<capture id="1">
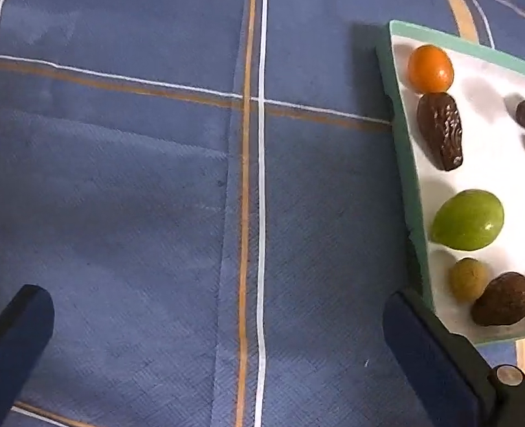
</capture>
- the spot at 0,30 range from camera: 219 millimetres
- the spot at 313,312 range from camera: 211 millimetres
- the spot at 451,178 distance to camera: 260 millimetres
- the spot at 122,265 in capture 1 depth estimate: 196 millimetres
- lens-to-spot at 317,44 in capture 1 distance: 273 millimetres
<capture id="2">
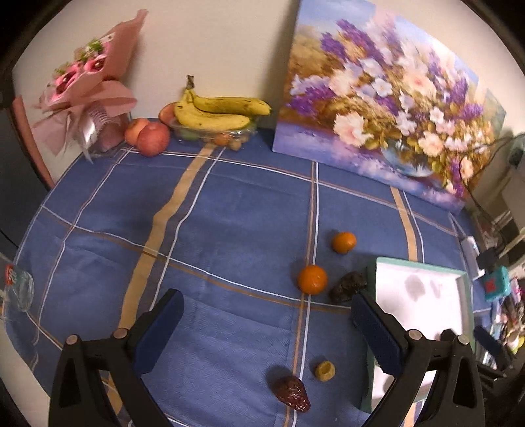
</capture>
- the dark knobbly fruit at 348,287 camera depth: 242 millimetres
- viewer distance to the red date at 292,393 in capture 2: 164 millimetres
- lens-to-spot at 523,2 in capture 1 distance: 394 millimetres
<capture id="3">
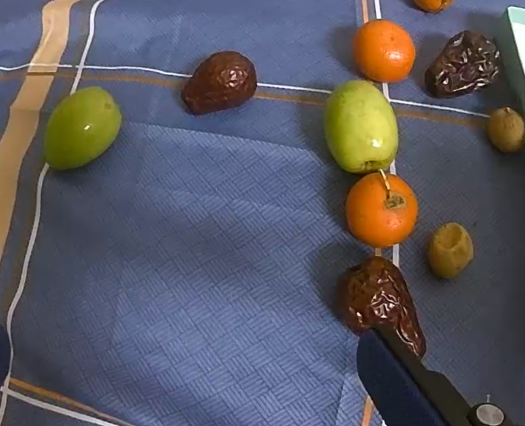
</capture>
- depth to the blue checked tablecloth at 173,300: 199 millimetres
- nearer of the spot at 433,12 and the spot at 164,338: The spot at 164,338
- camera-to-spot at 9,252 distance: 208 millimetres
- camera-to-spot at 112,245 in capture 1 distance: 198 millimetres
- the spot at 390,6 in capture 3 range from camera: 261 millimetres
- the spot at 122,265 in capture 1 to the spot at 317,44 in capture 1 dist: 204 millimetres
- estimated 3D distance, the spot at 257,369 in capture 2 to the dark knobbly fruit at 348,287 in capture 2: 153 millimetres
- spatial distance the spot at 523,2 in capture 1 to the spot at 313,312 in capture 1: 494 millimetres
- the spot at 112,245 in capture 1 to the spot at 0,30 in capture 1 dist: 184 millimetres
